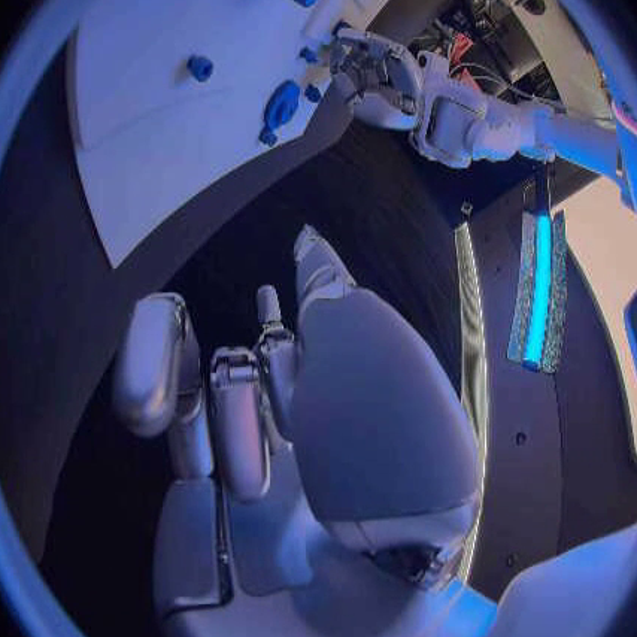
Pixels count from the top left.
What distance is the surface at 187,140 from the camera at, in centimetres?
Estimated at 13.5 centimetres.
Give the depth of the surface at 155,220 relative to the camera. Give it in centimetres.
16.3 centimetres.
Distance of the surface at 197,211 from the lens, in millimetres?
It's roughly 247 millimetres from the lens.
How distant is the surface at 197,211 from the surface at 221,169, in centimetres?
Around 6.5 centimetres.
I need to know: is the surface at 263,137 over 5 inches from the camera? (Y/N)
Y
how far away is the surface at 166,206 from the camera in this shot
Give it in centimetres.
About 16.7 centimetres from the camera.
